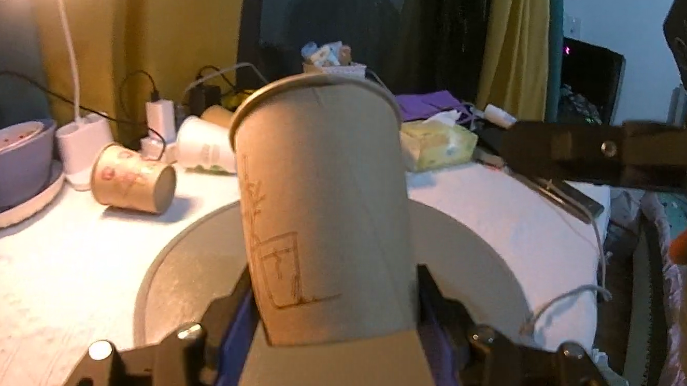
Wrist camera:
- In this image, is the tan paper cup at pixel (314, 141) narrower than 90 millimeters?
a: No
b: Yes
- b
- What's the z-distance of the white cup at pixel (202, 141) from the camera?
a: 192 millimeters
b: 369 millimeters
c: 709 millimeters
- b
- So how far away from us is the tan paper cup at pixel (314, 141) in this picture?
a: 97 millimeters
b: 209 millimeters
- a
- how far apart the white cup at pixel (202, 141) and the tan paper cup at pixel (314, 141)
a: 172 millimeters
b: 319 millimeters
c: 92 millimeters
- b
